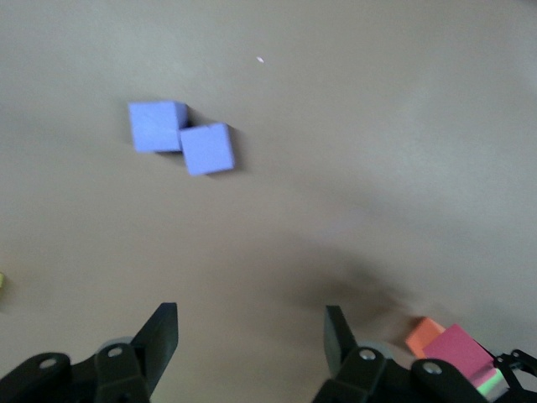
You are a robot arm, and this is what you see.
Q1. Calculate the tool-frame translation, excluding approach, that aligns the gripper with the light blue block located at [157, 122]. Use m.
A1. 0.136 meters to the left, 0.146 meters up

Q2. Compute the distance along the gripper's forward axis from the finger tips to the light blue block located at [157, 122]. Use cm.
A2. around 26.6 centimeters

